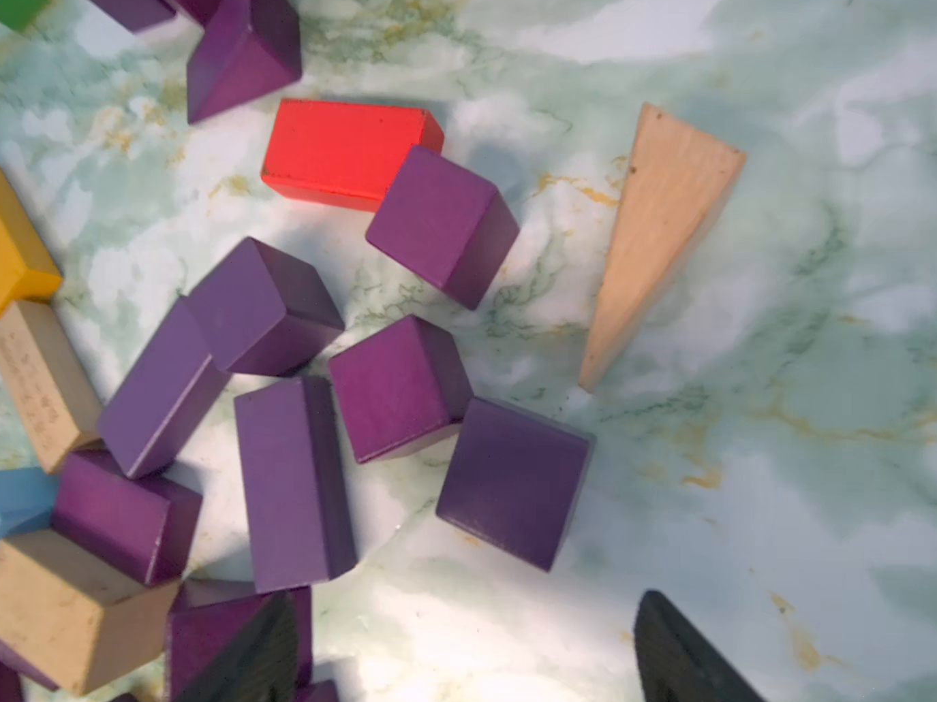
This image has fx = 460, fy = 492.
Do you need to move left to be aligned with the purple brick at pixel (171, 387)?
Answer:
yes
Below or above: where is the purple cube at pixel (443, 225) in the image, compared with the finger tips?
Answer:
above
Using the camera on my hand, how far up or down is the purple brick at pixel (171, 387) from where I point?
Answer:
up: 0.5 cm
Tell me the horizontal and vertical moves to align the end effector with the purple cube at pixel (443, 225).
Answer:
left: 0.4 cm; up: 6.3 cm
